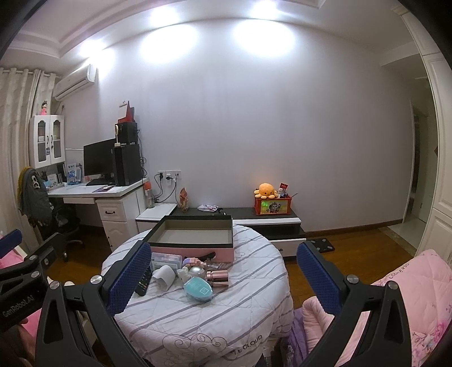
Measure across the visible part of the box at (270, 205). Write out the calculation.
True size ≈ 34.0 cm
Endpoints: (254, 206), (290, 205)
Apparent size = √((290 − 254)² + (206 − 205)²) = 36 px
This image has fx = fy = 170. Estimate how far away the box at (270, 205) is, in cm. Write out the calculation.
Distance = focal length × true size ÷ apparent size = 170 × 34.0 ÷ 36 = 160.6 cm
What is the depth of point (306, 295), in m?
1.031
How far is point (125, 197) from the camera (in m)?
1.300
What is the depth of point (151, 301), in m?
0.331
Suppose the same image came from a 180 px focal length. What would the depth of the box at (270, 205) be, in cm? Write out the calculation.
Distance = focal length × true size ÷ apparent size = 180 × 34.0 ÷ 36 = 170.0 cm
